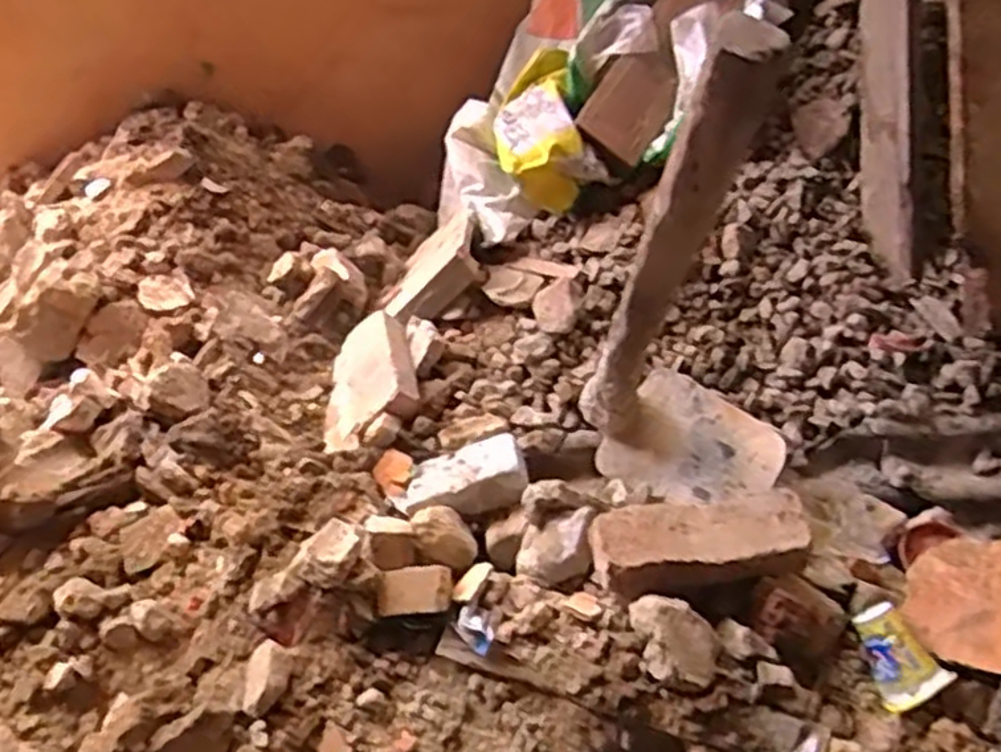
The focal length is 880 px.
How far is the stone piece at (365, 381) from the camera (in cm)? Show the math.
Edges: (377, 310), (357, 448)
Actual size ≈ 18.3 cm
Size in pixels = √((377 − 357)² + (448 − 310)²) = 139 px
Depth = focal length × actual size / size in pixels = 880 × 18.3 / 139 = 115.9 cm
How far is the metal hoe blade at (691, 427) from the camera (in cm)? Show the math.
Edges: (638, 388), (780, 473)
Actual size ≈ 19.4 cm
Size in pixels = √((780 − 638)² + (473 − 388)²) = 165 px
Depth = focal length × actual size / size in pixels = 880 × 19.4 / 165 = 103.5 cm
